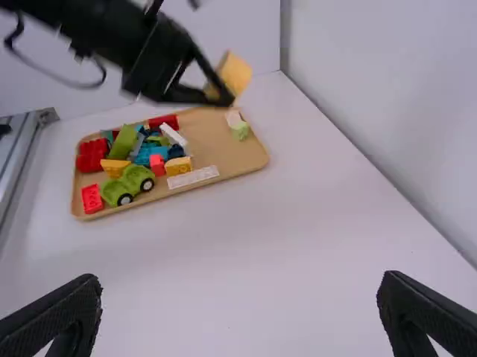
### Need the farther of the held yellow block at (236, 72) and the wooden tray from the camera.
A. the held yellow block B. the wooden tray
B

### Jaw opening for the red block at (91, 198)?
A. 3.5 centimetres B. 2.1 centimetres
A

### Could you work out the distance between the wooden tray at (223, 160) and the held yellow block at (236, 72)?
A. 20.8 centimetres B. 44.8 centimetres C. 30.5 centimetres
C

